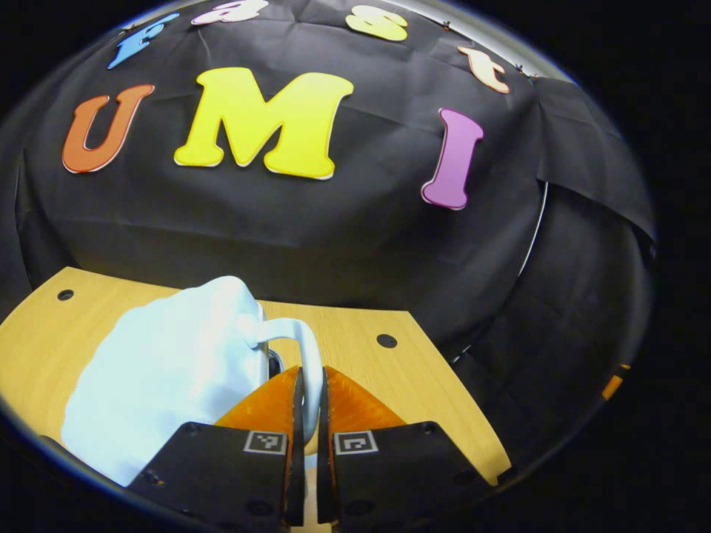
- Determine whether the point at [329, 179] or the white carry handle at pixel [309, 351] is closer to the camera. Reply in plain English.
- Going with the white carry handle at pixel [309, 351].
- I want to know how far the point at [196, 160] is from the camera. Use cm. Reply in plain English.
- Looks like 34.9 cm.
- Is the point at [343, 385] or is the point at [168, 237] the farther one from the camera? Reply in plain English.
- The point at [168, 237].
